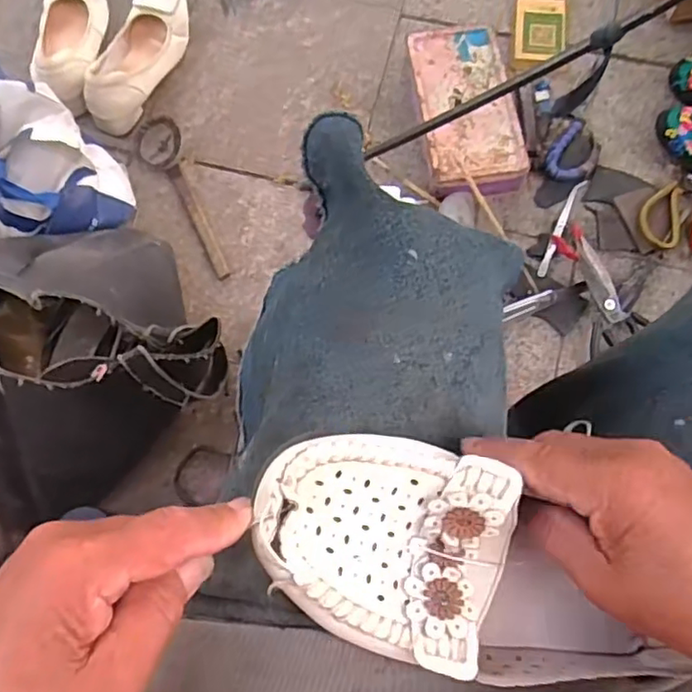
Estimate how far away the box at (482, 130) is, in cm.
82.1
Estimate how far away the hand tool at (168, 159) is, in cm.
80.9
